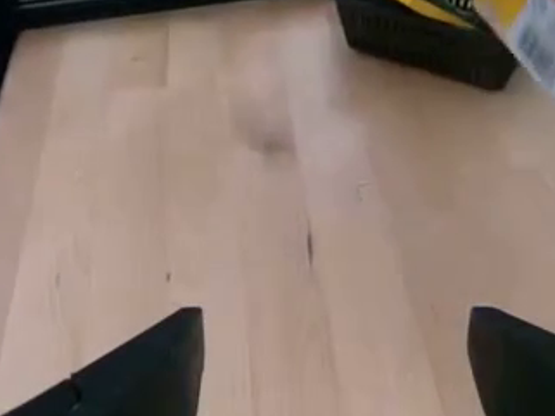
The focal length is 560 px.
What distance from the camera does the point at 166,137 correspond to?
42.3 centimetres

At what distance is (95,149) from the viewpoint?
422 mm

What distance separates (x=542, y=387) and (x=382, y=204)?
287 millimetres

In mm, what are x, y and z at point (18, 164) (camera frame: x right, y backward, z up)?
(-191, -419, 31)

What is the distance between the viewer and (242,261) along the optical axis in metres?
0.345

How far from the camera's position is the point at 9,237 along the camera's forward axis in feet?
1.231

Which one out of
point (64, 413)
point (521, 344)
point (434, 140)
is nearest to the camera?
point (64, 413)

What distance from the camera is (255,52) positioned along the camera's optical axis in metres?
0.479

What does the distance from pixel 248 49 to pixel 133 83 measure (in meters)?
0.100

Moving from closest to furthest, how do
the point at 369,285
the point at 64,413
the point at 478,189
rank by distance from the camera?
the point at 64,413
the point at 369,285
the point at 478,189

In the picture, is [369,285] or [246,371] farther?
[369,285]

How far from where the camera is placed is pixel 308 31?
0.492 metres

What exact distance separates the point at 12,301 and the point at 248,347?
151 mm

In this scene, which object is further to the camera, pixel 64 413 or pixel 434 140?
pixel 434 140

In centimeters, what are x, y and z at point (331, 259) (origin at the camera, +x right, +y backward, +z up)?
(3.3, -34.0, -3.2)

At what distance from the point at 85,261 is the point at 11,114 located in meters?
0.176

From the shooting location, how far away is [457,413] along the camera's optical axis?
0.273 meters

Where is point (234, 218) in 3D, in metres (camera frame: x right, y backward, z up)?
(-0.028, -0.367, -0.007)

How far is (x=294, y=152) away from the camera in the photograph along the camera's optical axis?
400mm

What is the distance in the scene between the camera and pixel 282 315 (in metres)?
0.318

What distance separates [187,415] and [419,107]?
36.5cm

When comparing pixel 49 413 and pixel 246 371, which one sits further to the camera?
pixel 246 371

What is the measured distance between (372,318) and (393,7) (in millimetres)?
235
